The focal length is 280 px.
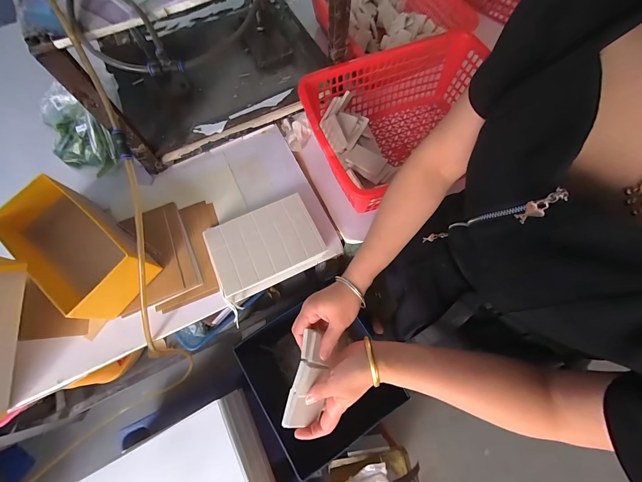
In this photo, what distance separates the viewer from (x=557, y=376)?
0.307m

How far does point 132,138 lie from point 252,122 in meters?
0.282

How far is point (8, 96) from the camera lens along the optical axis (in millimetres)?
822

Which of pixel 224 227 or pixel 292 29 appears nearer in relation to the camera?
pixel 224 227

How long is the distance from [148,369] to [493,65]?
4.576 ft

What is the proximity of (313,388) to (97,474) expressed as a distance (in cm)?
85.5

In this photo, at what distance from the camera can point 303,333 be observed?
39.2 centimetres

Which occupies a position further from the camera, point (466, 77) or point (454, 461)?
point (454, 461)

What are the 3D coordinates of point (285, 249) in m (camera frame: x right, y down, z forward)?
(-0.080, 0.020, 0.625)

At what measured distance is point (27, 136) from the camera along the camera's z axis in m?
0.890

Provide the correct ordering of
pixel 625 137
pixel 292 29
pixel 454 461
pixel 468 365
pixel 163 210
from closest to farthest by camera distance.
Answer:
1. pixel 625 137
2. pixel 468 365
3. pixel 163 210
4. pixel 292 29
5. pixel 454 461

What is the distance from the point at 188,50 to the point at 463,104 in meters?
0.945

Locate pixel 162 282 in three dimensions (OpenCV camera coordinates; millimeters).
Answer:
(-354, 93, 626)

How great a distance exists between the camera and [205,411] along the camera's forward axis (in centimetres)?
84.2

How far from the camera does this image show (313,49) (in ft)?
2.647

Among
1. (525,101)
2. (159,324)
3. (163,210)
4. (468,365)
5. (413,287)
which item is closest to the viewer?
(525,101)

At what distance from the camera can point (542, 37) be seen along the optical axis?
239 mm

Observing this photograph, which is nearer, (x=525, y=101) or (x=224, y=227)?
(x=525, y=101)

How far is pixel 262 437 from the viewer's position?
1.016 m

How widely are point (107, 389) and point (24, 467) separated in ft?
1.826

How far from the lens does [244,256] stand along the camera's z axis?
0.612 meters

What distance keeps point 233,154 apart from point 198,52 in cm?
44.7

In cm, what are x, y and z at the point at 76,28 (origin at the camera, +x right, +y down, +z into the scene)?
(-37.1, -32.3, 42.5)
